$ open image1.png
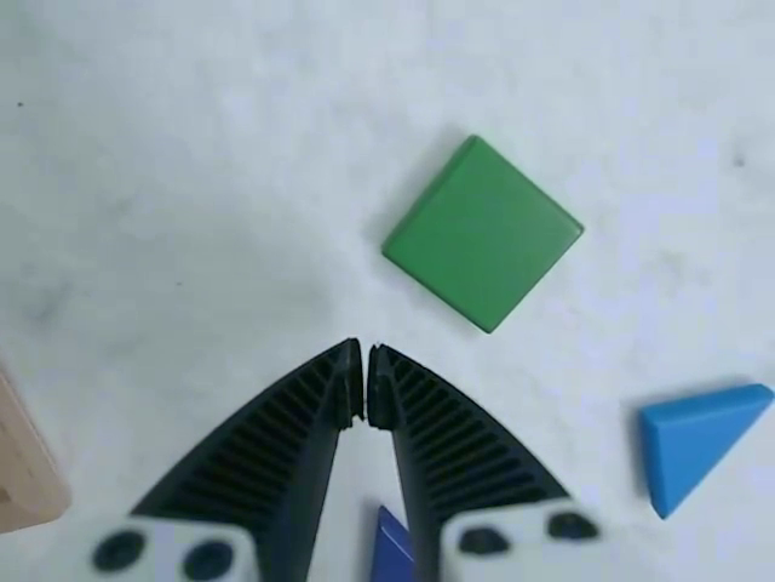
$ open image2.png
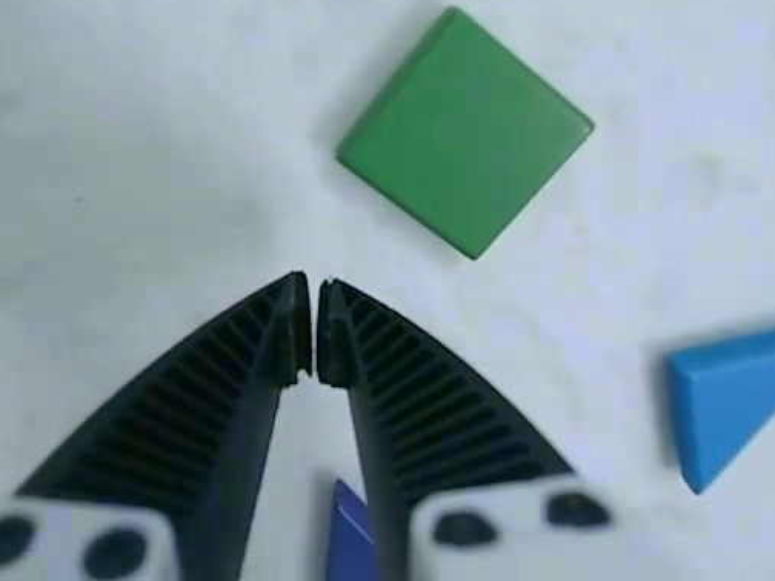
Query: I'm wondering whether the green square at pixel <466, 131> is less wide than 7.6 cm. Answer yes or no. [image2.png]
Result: yes
